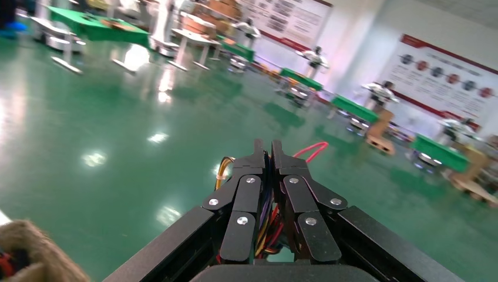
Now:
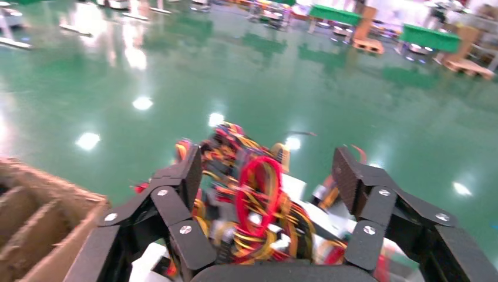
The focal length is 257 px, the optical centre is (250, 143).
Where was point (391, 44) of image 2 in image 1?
[403, 147]
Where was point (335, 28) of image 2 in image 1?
[352, 119]
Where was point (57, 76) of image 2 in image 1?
[92, 102]
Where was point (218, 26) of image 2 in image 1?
[246, 90]
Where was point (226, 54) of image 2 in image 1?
[247, 119]
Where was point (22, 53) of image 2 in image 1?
[70, 75]
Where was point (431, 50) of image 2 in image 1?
[440, 163]
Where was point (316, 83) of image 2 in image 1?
[324, 168]
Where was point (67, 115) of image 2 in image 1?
[87, 142]
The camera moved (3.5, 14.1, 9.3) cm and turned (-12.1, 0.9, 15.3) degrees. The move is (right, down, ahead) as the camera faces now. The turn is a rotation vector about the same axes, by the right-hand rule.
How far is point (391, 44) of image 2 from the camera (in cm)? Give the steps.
In image 1: (403, 147)
Lens distortion: small
With the camera's turn undone = (403, 147) rotated by (12.1, -0.9, -15.3) degrees = (391, 51)
Parallax in y = 51 - 44 = 7 px, too small to triangulate
Estimated depth ~ 577.8 cm
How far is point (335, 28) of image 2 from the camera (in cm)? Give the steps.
In image 1: (352, 119)
Lens distortion: small
With the camera's turn undone = (352, 119) rotated by (12.1, -0.9, -15.3) degrees = (335, 36)
Parallax in y = 36 - 28 = 8 px, too small to triangulate
Estimated depth ~ 591.5 cm
